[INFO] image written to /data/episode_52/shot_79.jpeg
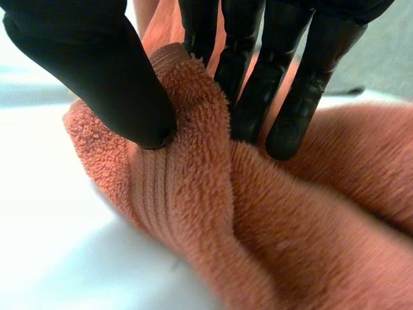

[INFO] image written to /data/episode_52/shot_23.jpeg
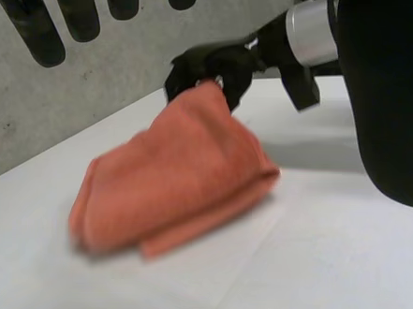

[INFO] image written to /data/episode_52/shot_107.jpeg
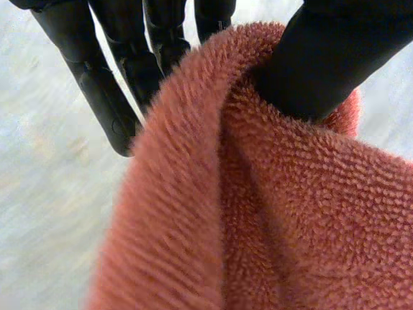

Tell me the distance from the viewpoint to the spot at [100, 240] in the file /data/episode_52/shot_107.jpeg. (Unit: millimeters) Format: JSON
{"result_mm": 508}
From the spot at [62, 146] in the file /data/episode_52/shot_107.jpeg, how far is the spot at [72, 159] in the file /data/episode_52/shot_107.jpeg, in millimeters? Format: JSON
{"result_mm": 30}
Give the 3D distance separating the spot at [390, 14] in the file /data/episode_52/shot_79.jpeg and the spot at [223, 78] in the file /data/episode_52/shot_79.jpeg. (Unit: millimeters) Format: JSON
{"result_mm": 650}
